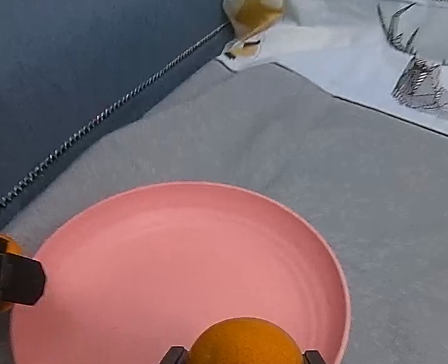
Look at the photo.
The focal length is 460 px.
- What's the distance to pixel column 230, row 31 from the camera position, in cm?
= 58.5
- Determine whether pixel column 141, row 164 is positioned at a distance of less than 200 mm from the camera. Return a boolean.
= false
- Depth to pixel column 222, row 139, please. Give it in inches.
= 16.0
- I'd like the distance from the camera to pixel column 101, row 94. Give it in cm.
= 39.3
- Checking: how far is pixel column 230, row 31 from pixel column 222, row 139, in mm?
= 239
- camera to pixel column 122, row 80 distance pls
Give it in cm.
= 41.6
